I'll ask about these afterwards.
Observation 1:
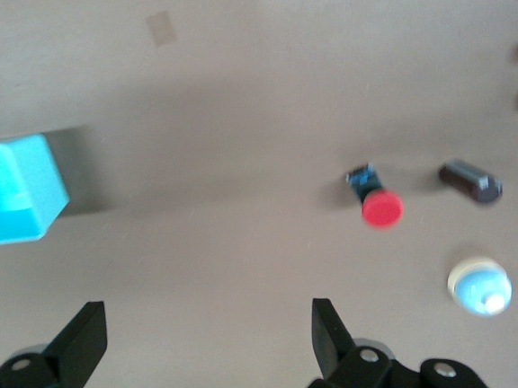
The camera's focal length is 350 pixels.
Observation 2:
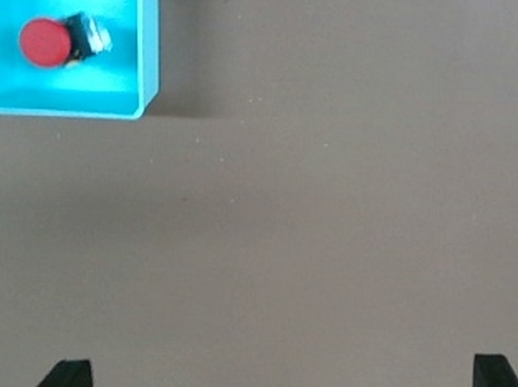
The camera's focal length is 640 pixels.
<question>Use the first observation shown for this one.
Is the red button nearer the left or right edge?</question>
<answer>right</answer>
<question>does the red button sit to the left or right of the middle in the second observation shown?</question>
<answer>left</answer>
